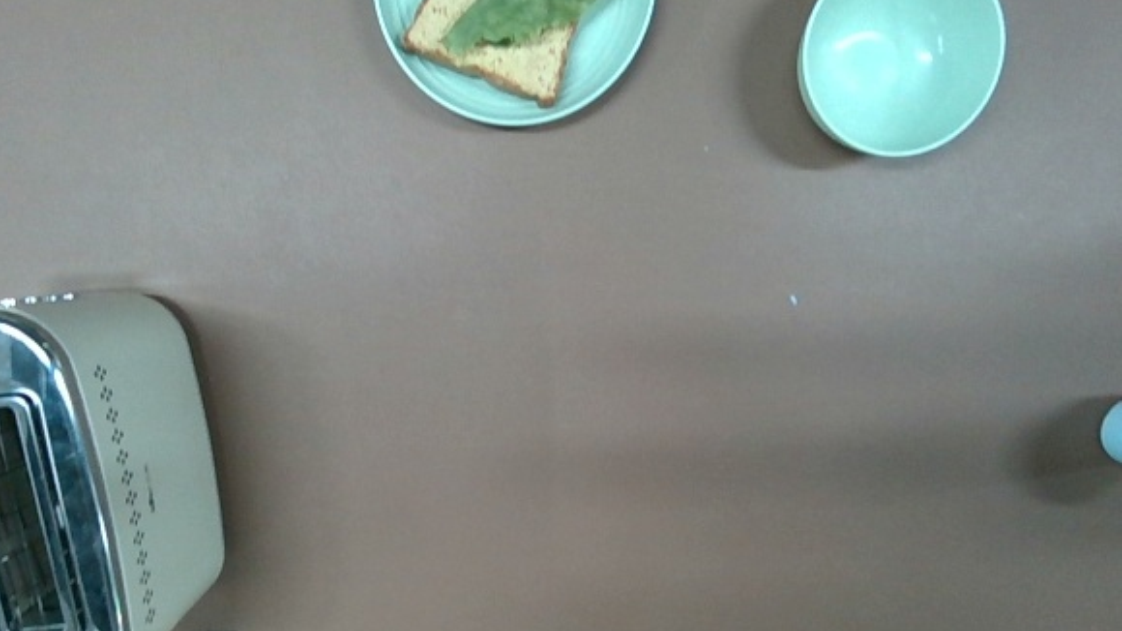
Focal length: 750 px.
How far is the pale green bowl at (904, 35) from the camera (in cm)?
48.3
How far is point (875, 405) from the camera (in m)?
0.599
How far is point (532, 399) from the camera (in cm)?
60.0
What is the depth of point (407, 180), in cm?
56.8
